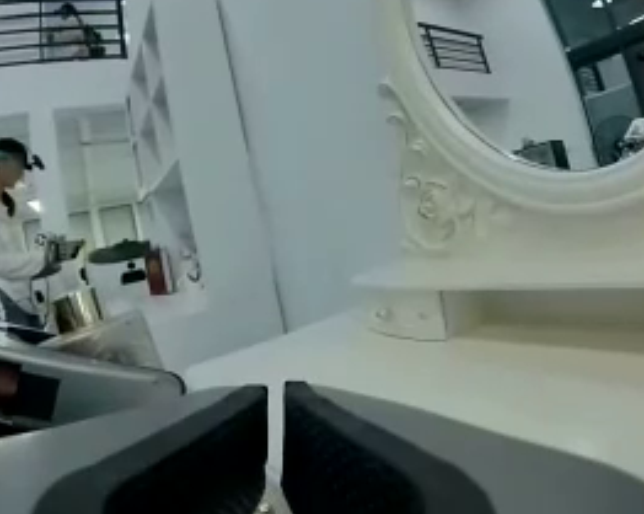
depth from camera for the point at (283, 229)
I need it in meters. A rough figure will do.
1.13 m.
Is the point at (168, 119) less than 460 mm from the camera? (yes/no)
No.
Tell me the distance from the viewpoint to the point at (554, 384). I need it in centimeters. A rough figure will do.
34 cm.
